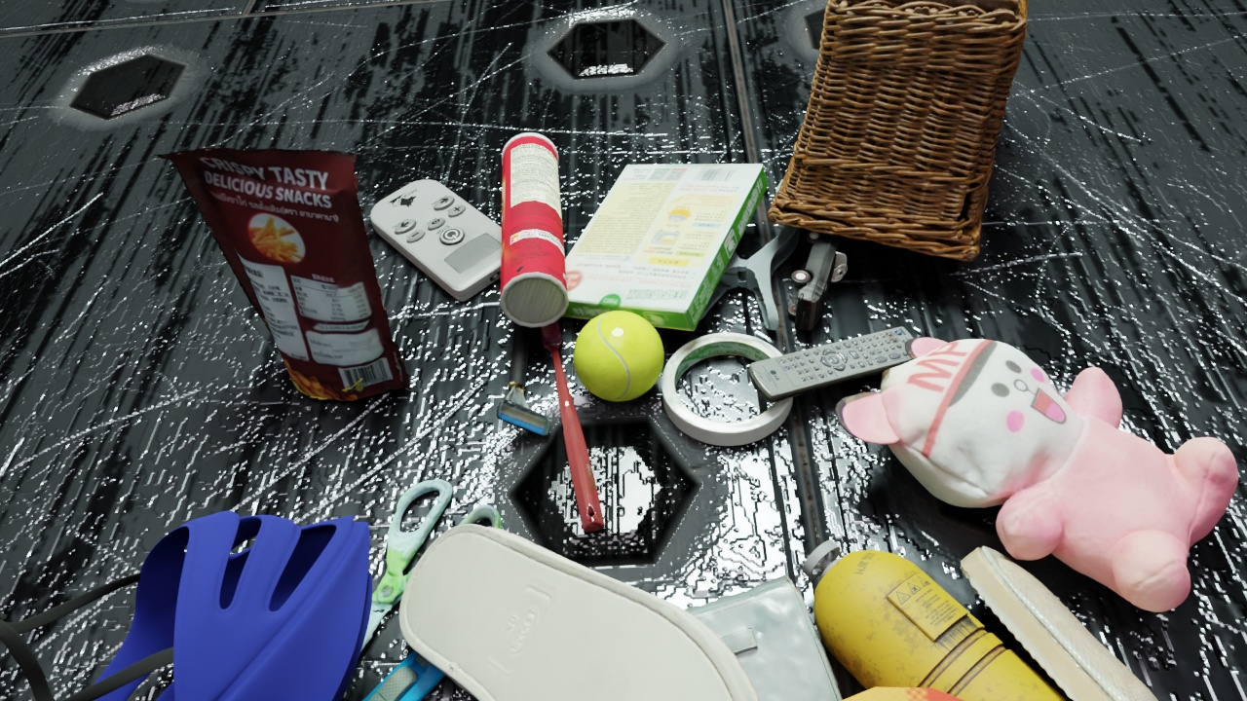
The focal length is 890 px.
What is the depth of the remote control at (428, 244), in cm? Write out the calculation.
Opposite edges: (392, 193), (497, 278)
Physical size across the view ≈ 11.8 cm
Size in the image = √((497 - 392)² + (278 - 193)²) = 135 px
Depth = focal length × physical size / size in the image = 890 × 11.8 / 135 = 77.8 cm
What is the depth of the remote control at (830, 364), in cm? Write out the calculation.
Opposite edges: (751, 380), (912, 338)
Physical size across the view ≈ 11.9 cm
Size in the image = √((912 - 751)² + (380 - 338)²) = 166 px
Depth = focal length × physical size / size in the image = 890 × 11.9 / 166 = 63.8 cm
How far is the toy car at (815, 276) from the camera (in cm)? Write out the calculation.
Opposite edges: (836, 239), (795, 327)
Physical size across the view ≈ 7.5 cm
Size in the image = √((836 - 795)² + (327 - 239)²) = 97 px
Depth = focal length × physical size / size in the image = 890 × 7.5 / 97 = 68.8 cm
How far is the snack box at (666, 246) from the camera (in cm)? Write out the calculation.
Opposite edges: (566, 316), (762, 166)
Physical size across the view ≈ 19.9 cm
Size in the image = √((762 - 566)² + (316 - 166)²) = 247 px
Depth = focal length × physical size / size in the image = 890 × 19.9 / 247 = 71.7 cm
